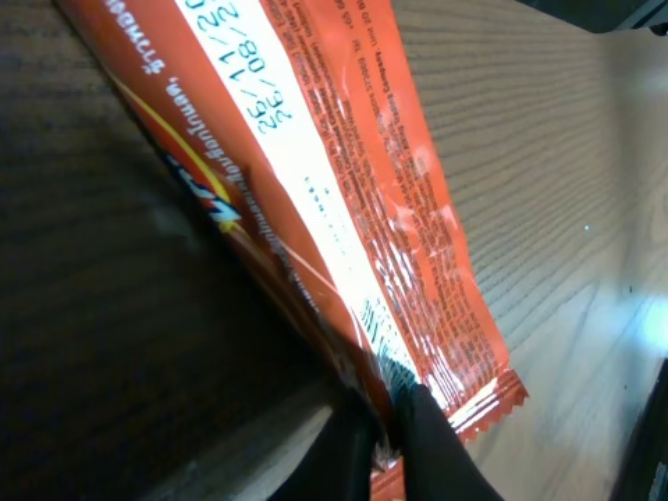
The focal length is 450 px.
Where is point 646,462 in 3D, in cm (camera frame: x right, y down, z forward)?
(27.0, 18.4, 36.2)

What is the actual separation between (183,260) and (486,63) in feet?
0.389

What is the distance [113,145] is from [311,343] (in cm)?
5.0

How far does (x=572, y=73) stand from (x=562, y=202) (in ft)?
0.200

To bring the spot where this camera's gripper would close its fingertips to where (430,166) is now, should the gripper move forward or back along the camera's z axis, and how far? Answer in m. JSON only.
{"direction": "forward", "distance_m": 0.020}

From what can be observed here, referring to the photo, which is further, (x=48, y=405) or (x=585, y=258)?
(x=585, y=258)

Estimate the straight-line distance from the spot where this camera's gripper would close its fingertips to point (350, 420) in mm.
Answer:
19

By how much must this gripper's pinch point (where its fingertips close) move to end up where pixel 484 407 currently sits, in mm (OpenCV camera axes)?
(34, 10, 29)

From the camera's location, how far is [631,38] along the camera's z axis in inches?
10.71

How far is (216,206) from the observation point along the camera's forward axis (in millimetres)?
77

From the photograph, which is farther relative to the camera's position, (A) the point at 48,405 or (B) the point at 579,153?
(B) the point at 579,153

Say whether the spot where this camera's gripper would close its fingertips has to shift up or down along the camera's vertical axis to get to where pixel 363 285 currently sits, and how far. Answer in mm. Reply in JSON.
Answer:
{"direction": "up", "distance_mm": 27}

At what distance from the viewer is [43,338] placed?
0.066 m

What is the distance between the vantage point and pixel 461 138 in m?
0.138

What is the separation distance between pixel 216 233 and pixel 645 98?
1.177 feet

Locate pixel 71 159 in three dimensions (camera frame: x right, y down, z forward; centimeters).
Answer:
(-3.6, -1.3, 6.7)

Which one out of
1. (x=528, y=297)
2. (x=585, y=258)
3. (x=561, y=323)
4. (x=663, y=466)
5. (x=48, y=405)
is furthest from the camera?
(x=663, y=466)

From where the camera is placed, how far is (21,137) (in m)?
0.063

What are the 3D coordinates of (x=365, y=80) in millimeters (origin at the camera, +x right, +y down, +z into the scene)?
(7, -36, 95)

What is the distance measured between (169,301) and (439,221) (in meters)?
0.068

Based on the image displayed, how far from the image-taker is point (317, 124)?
0.084 meters

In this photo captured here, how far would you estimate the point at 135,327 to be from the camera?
75 millimetres

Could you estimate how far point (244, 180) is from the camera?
0.076m

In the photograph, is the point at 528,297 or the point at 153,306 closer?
the point at 153,306

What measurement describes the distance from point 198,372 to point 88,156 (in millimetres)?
39

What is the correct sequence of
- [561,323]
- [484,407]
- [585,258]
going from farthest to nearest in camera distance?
[585,258]
[561,323]
[484,407]

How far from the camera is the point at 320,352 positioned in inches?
3.72
